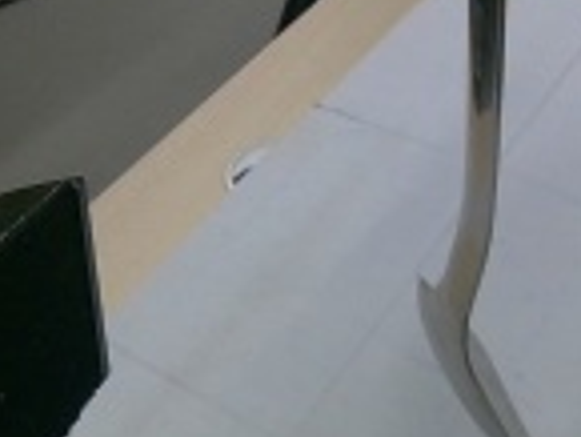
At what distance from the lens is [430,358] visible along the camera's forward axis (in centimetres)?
43.1

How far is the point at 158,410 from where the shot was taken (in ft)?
1.456

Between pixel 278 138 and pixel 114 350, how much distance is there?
0.183m

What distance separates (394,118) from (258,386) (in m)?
0.202

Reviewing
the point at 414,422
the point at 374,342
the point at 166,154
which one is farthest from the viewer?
the point at 166,154

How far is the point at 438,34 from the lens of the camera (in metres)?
0.604

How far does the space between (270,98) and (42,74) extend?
127.2 centimetres

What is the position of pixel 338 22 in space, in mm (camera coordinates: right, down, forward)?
(38, -150, 657)

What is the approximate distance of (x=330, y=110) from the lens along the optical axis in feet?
1.865

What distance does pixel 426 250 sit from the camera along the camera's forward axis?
1.567ft

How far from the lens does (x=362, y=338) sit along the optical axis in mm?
448

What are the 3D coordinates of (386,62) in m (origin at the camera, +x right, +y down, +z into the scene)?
(0.067, -0.108, 0.593)

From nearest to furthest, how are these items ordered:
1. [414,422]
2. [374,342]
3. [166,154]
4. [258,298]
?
[414,422], [374,342], [258,298], [166,154]

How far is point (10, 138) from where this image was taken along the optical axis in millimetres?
1659

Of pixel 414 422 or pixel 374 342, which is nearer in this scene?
pixel 414 422

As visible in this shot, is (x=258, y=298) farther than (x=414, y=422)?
Yes

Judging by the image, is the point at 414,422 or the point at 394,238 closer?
the point at 414,422

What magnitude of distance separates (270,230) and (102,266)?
101mm

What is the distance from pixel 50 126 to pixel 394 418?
1.362 m

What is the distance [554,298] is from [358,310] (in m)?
0.102

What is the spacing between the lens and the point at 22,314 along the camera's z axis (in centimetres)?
8.3

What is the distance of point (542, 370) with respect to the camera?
413 mm

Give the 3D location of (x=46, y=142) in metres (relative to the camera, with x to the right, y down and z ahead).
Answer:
(-0.427, -0.139, 1.634)
